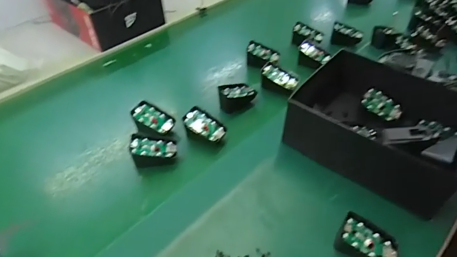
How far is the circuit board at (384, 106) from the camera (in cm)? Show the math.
Edge pixels: (364, 92), (399, 118)
Actual span ≈ 7.1 cm
Apparent span = √((399 − 364)² + (118 − 92)²) = 44 px
Focal length ≈ 340 px
Depth = focal length × actual span / apparent span = 340 × 7.1 / 44 = 54.9 cm
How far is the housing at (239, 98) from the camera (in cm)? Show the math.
Edge pixels: (218, 93), (257, 93)
Actual span ≈ 7.0 cm
Apparent span = 257 − 218 = 39 px
Depth = focal length × actual span / apparent span = 340 × 7.0 / 39 = 61.0 cm
